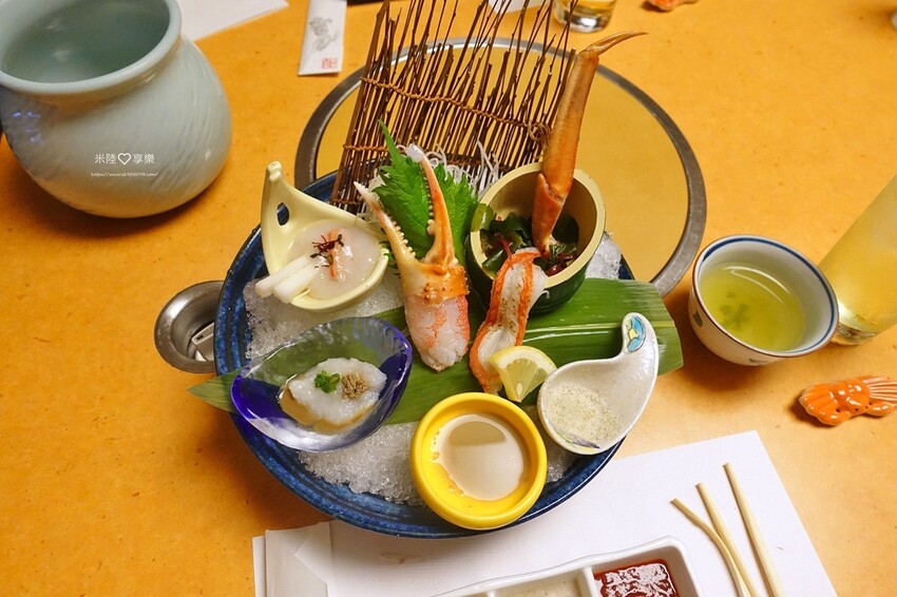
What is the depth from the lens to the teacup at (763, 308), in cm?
38.5
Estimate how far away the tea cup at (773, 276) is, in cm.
38.5
